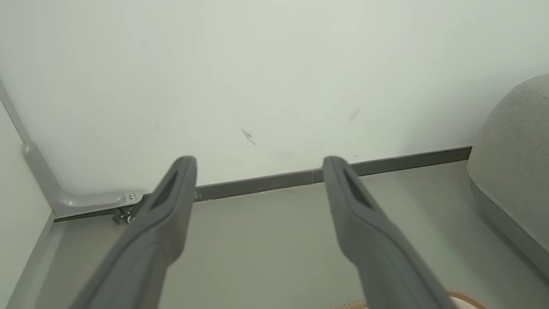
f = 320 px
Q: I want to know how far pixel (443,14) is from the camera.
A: Depth: 27.3 in.
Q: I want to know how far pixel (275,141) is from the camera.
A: Depth: 32.1 in.
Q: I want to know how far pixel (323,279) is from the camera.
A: Depth: 26.1 in.
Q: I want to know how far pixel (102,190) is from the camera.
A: Depth: 31.8 in.
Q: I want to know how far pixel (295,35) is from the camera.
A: Depth: 26.6 in.
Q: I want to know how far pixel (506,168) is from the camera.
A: Depth: 24.0 in.
